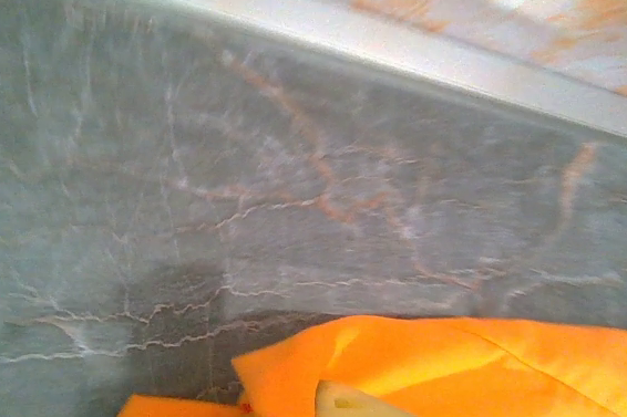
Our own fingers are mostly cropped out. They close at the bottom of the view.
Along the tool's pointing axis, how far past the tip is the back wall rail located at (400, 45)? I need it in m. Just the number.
0.109
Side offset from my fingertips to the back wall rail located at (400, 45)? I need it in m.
0.032 to the right
